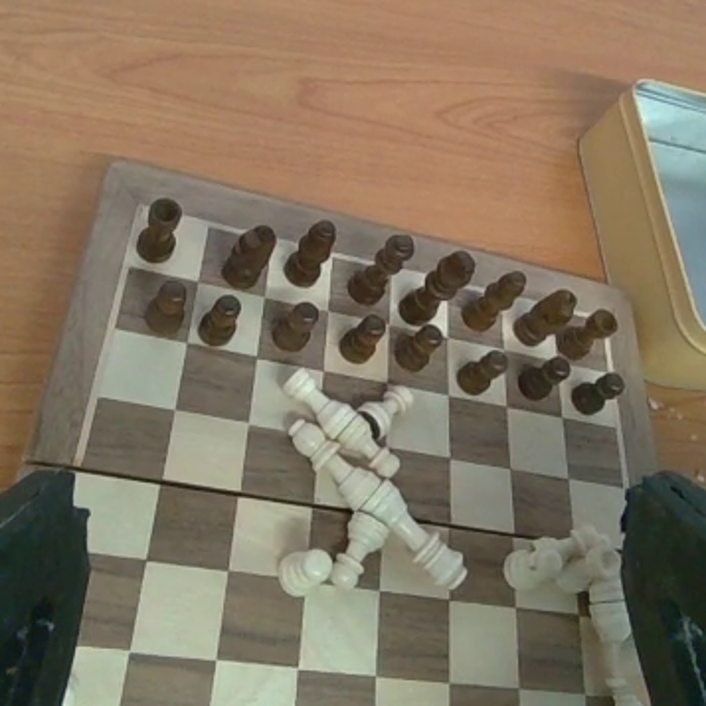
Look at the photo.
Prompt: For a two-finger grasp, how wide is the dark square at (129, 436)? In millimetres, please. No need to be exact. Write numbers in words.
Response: Twenty-nine millimetres.

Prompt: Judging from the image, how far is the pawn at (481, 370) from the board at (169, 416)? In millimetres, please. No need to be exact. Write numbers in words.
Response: One hundred thirty-nine millimetres.

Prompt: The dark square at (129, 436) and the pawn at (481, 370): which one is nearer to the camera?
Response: The dark square.

